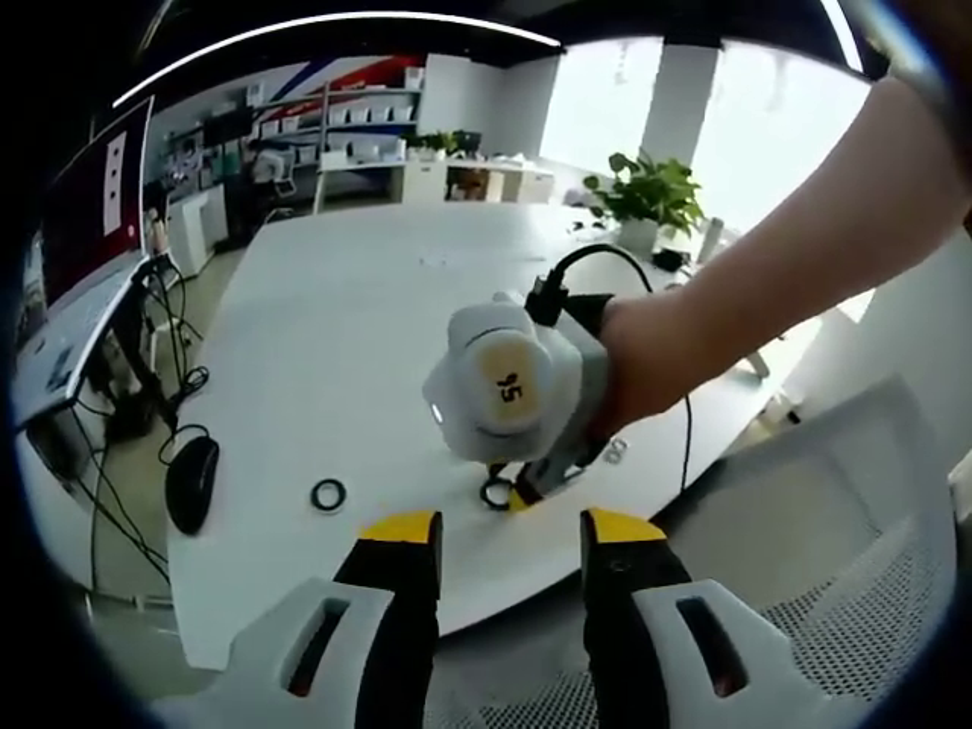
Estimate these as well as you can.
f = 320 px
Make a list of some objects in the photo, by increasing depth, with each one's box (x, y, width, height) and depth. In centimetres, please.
- green potted plant: [583, 153, 120, 104]; 80.7 cm
- white cabinet: [392, 161, 55, 43]; 238.3 cm
- green potted plant: [401, 132, 56, 27]; 258.4 cm
- gray mesh chair: [264, 149, 34, 76]; 270.1 cm
- white cabinet: [503, 170, 51, 34]; 289.4 cm
- white cabinet: [484, 170, 22, 32]; 314.4 cm

